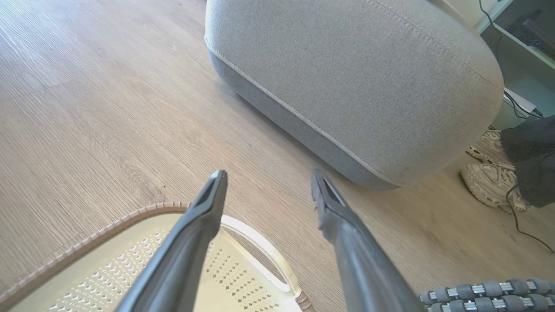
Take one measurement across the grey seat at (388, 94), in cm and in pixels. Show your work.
Actual size ≈ 47.4 cm
Edges: (239, 94), (502, 94)
Apparent size = 502 - 239 = 263 px
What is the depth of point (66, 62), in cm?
45.5
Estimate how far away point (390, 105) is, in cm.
33.3
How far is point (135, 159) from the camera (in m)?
0.383
